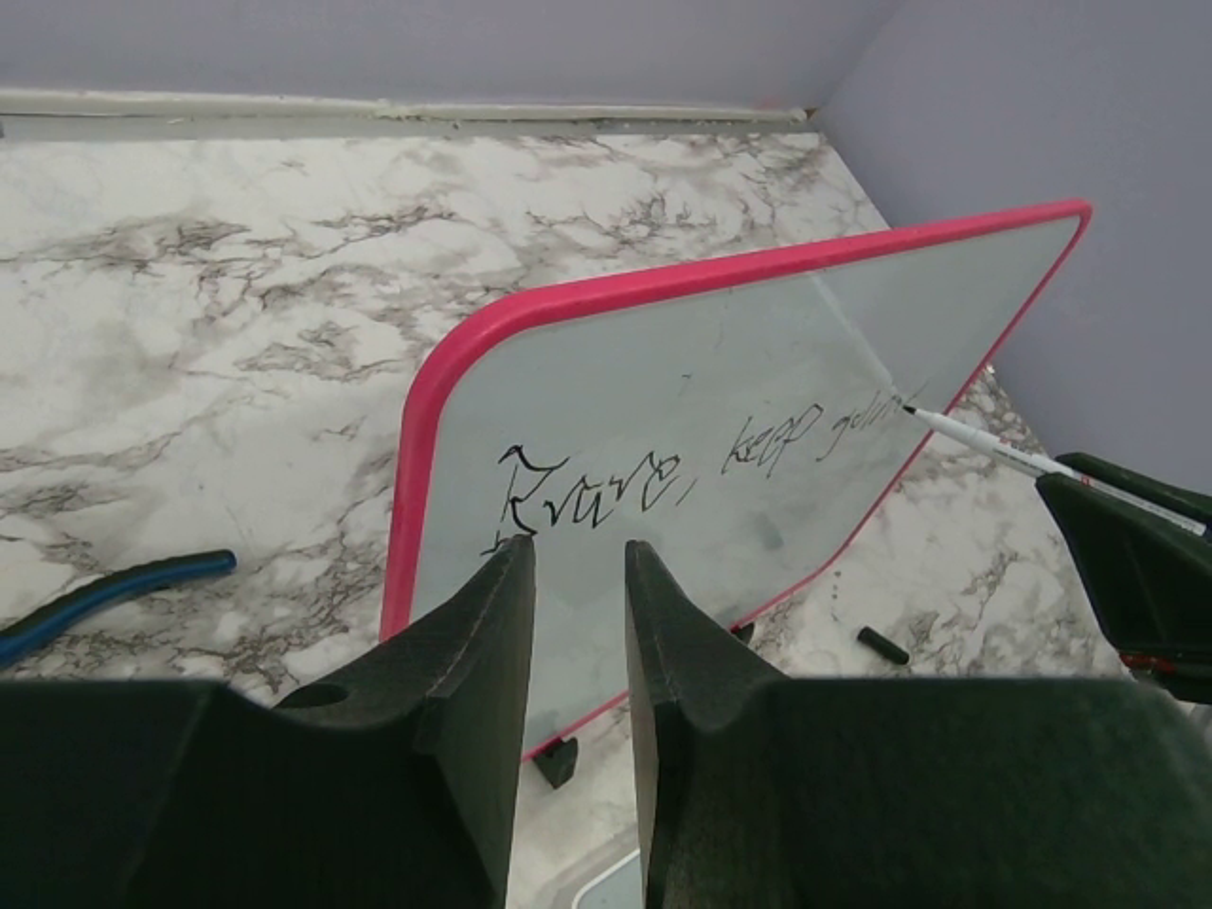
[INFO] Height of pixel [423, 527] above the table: 229 mm
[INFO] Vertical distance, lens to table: 387 mm
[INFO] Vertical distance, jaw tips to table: 260 mm
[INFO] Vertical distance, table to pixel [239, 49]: 35 mm
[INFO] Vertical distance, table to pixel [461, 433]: 256 mm
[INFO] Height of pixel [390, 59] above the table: 33 mm
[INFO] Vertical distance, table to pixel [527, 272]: 0 mm
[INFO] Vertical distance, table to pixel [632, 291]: 282 mm
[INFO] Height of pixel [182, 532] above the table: 0 mm
